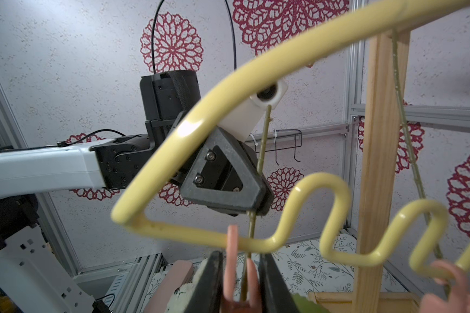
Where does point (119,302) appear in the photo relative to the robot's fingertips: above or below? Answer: below
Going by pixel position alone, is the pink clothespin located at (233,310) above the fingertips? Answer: no
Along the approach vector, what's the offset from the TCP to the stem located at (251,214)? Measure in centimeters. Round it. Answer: 4
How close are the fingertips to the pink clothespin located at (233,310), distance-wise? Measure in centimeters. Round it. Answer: 2
